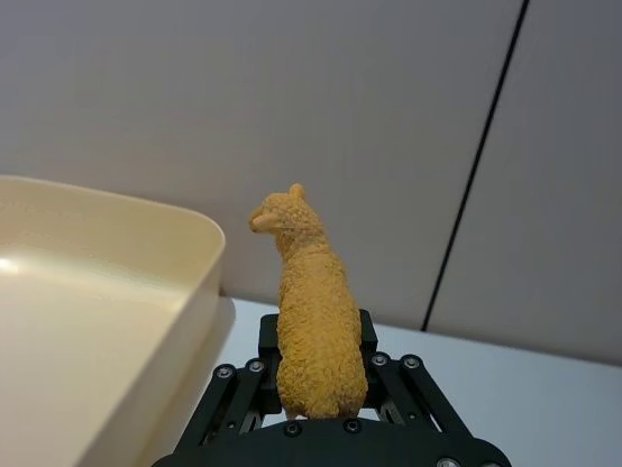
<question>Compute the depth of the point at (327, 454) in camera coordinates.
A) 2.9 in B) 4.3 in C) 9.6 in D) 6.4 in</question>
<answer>B)</answer>
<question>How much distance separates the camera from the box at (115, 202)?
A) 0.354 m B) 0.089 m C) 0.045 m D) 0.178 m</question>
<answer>A)</answer>
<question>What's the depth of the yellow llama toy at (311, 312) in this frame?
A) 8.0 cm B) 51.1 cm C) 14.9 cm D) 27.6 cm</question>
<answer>C)</answer>
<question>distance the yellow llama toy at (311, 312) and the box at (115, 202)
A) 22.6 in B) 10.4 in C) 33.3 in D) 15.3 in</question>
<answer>B)</answer>
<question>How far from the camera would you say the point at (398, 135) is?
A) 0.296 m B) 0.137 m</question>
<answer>A)</answer>
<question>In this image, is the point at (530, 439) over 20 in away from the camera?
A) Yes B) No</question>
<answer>B)</answer>
